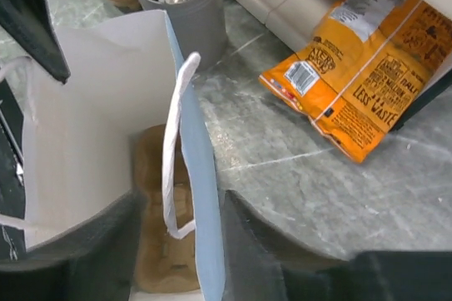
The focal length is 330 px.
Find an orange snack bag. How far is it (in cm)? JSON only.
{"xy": [375, 50], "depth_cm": 41.3}
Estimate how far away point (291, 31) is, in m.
0.475
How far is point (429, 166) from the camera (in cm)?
42.8
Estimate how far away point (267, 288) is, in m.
0.064
